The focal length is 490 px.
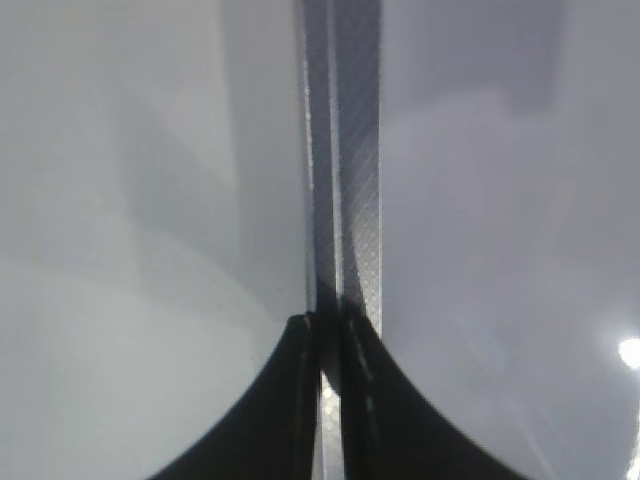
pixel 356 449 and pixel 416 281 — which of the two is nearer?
pixel 356 449

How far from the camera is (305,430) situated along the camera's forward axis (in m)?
0.074

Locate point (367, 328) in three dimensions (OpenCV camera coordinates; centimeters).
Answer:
(1.0, 2.3, 10.8)

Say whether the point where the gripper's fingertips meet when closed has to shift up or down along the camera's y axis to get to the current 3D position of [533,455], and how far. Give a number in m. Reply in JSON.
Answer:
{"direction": "down", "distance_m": 0.029}

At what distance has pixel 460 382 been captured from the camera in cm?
12.6

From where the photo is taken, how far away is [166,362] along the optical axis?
0.121 m

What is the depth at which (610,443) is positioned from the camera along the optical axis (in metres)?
0.139

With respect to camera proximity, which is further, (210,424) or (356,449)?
(210,424)

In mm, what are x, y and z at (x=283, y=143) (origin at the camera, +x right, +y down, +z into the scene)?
(-8, -17, 101)

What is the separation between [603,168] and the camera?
0.108 meters

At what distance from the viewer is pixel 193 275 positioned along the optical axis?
113 millimetres

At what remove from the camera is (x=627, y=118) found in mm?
105

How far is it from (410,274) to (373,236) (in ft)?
0.044

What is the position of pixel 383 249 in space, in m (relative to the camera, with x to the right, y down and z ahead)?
(0.014, 0.006, 0.110)

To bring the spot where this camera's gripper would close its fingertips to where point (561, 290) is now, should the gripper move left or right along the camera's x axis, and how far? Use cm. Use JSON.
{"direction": "right", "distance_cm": 5.5}

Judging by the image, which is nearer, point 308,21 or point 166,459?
point 308,21

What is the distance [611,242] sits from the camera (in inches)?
4.53

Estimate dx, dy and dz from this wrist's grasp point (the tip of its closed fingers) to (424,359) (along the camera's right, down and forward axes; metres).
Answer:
(0.023, -0.002, 0.003)

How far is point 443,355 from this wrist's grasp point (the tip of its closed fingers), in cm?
2.8

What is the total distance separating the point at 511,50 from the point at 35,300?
0.378 feet

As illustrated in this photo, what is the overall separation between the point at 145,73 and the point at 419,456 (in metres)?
0.083

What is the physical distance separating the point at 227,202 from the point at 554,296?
0.080 meters

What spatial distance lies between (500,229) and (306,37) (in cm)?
5.9

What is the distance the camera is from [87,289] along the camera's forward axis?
0.112 metres

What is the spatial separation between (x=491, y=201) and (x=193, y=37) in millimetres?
71
